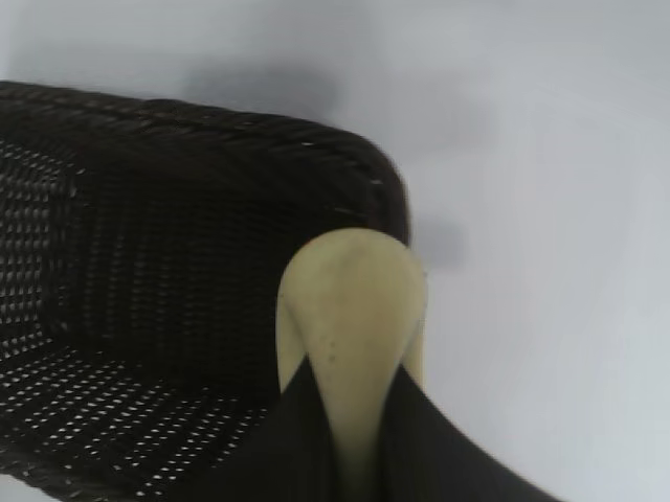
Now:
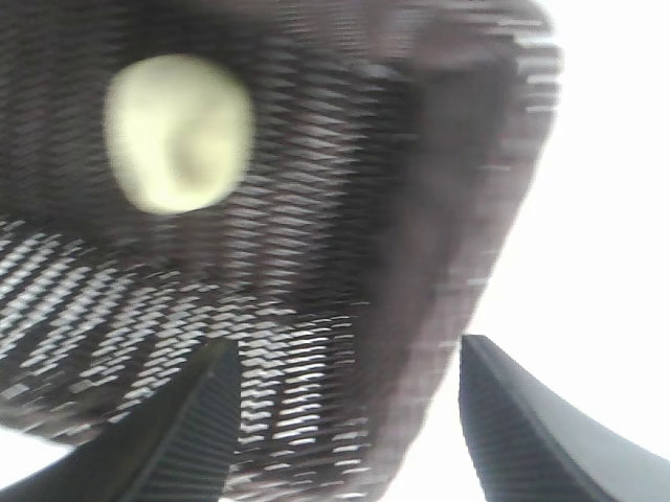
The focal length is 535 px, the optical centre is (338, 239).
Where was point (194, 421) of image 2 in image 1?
on the gripper
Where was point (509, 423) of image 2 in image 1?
on the gripper
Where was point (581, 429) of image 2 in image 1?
on the gripper
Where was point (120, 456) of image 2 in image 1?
on the gripper
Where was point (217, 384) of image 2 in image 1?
on the gripper
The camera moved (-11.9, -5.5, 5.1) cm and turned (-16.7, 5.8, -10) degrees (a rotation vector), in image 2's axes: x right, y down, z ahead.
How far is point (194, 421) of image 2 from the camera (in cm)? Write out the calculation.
In image 1: it moves with the camera, so can't triangulate
Estimated depth ≈ 9.1 cm
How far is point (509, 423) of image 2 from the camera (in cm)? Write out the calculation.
In image 1: it moves with the camera, so can't triangulate
Estimated depth ≈ 9.2 cm
